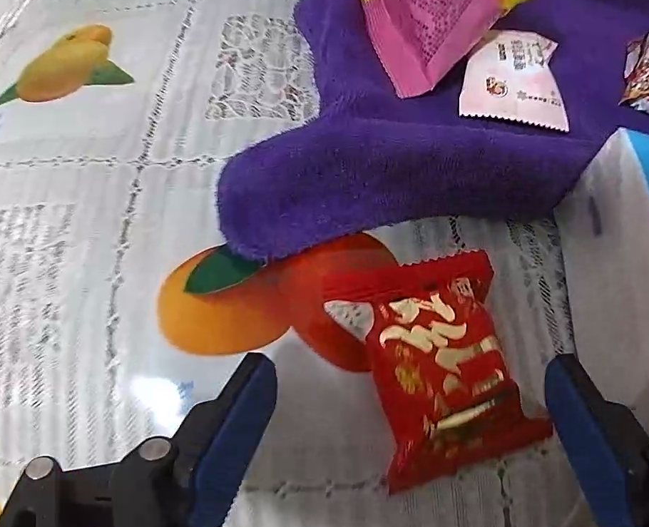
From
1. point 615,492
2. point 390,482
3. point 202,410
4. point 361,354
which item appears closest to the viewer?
point 615,492

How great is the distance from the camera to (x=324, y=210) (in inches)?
5.74

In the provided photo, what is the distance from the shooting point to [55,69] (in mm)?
189

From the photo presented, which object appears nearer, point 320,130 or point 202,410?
point 202,410

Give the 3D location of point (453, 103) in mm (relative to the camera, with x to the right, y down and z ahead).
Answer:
(55, -70, 177)

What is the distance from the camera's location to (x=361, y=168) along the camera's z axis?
136 mm

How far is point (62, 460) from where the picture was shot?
0.384 ft

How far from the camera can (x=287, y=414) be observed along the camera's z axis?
0.419 feet

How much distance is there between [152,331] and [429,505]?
102 millimetres

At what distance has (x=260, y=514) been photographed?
11.4 centimetres

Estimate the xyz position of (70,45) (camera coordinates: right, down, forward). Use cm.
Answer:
(-15.2, -11.8, 19.8)

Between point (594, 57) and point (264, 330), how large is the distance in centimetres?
24.4

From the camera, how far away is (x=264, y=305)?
142 mm

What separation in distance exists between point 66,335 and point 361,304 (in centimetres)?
10.4

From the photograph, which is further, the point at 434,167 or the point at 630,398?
the point at 434,167

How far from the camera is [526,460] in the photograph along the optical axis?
0.12 m

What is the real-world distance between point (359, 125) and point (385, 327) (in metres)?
0.06
